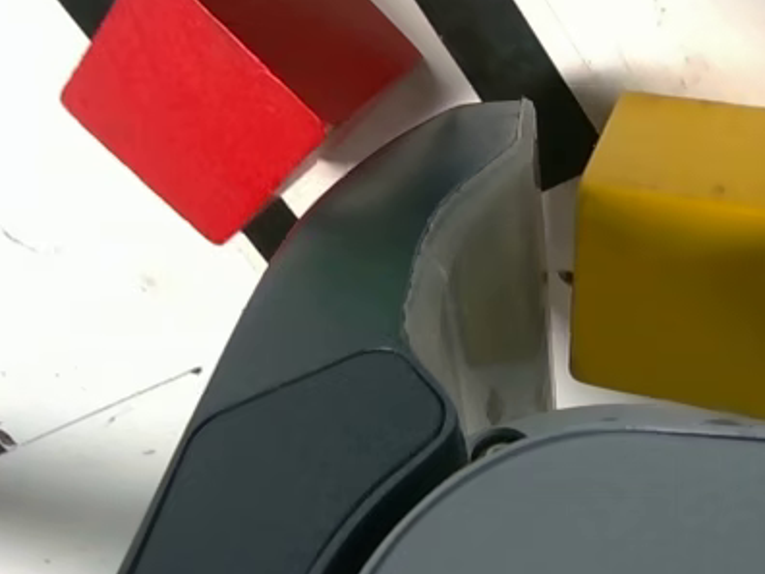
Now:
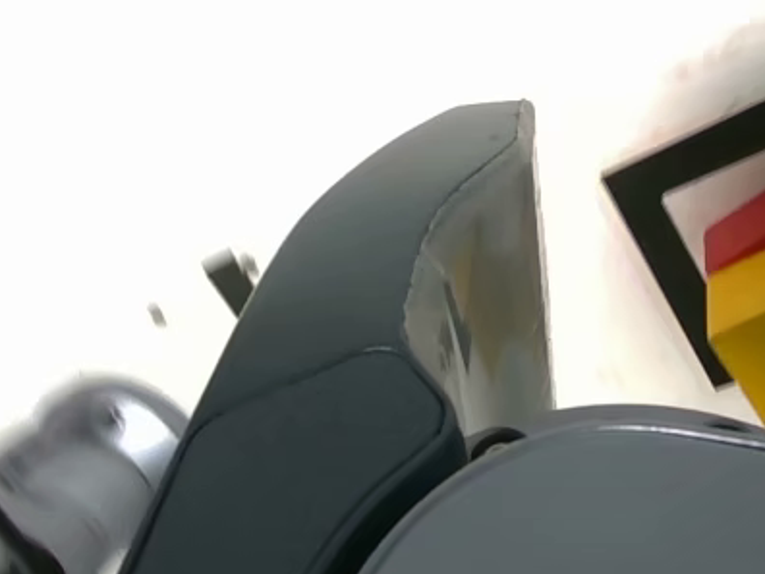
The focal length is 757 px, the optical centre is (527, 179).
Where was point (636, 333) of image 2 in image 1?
[167, 217]
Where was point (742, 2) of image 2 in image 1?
out of view
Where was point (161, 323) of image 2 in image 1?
out of view
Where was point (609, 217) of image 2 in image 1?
[62, 25]
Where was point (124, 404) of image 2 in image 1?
out of view
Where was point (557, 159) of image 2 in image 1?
out of view
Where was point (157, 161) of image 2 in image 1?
out of view
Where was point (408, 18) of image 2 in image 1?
out of view
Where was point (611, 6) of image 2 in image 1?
out of view
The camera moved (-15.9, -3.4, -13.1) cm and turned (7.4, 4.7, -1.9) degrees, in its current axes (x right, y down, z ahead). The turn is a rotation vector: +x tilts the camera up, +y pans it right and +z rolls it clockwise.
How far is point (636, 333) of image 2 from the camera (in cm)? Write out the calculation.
Match in image 1: (167, 217)
Lens distortion: small
Corrected for the turn = (167, 217) rotated by (-7.4, -4.7, 1.9) degrees = (79, 306)
Disparity in x = 79 - 636 = -557 px
Pixels from centre = 79 - 527 = -448 px
Depth = (focal length × move right - pixels from centre × move ahead) / disparity = (757 × (-15.9) - (-448) × (-13.1)) / (-557) = (-12036.3 - 5868.8) / (-557) = -17905.1 / (-557) = 32.1 cm
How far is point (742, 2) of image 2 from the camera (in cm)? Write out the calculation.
Match in image 1: out of view, so can't triangulate
Depth ≈ 26.8 cm
